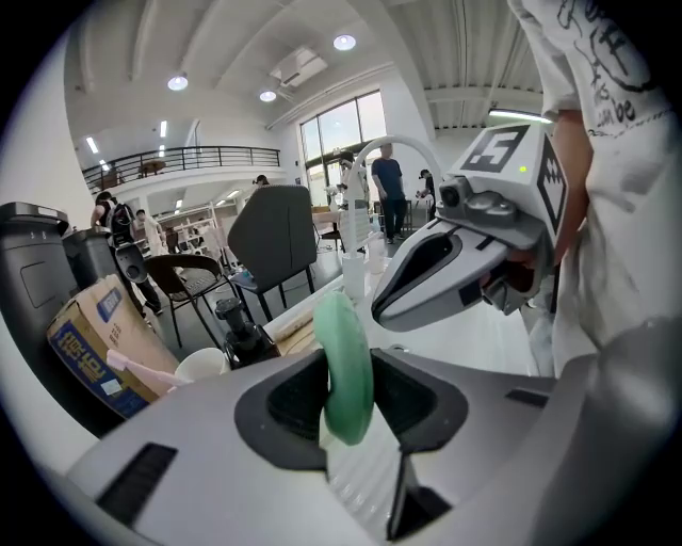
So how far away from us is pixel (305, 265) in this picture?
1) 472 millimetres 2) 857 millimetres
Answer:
2
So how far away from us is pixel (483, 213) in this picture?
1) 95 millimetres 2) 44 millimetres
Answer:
1
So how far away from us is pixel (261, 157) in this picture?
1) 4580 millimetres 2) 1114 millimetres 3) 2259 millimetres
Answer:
1
